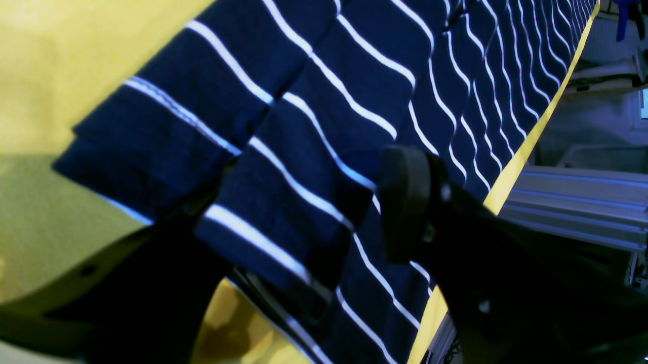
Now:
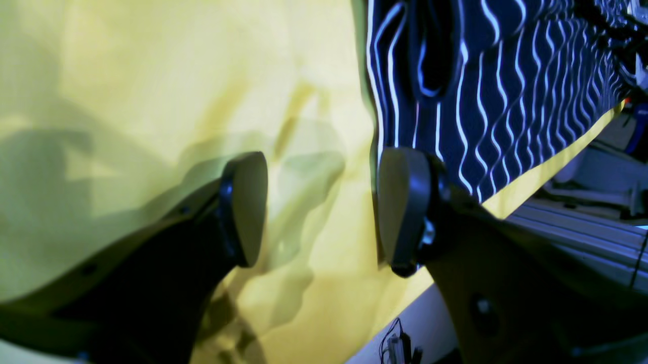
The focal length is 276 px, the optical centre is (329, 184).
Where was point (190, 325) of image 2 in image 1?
on the gripper
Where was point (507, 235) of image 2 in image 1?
on the gripper
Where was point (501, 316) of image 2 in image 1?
on the gripper
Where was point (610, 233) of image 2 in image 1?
[616, 193]
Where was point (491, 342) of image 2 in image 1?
on the gripper
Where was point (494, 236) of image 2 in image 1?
on the gripper
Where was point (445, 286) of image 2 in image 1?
on the gripper
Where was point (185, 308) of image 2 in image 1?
on the gripper
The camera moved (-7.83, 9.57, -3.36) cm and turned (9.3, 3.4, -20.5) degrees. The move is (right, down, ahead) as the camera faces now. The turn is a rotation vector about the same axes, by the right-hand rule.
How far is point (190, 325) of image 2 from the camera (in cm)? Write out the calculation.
Match in image 1: it moves with the camera, so can't triangulate
Depth ≈ 7.7 cm
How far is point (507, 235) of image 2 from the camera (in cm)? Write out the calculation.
Match in image 1: it moves with the camera, so can't triangulate
Depth ≈ 6.4 cm
